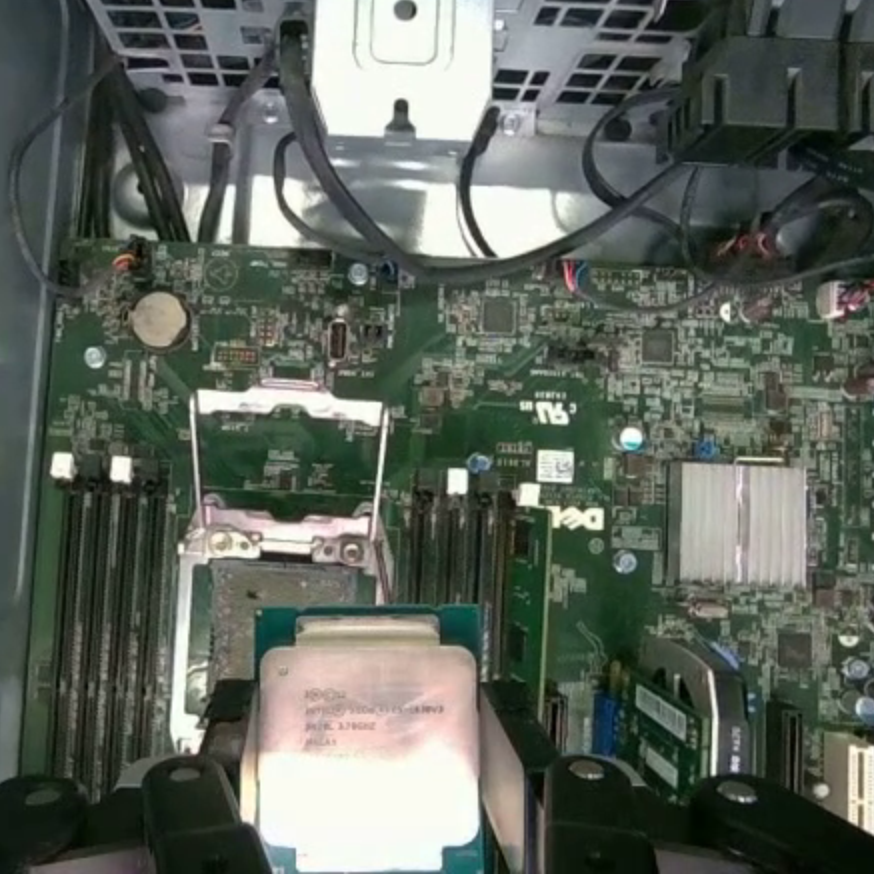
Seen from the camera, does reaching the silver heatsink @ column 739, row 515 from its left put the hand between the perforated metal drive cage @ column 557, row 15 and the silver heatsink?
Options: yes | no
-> yes
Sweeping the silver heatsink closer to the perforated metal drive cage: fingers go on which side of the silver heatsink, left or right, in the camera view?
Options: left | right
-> right
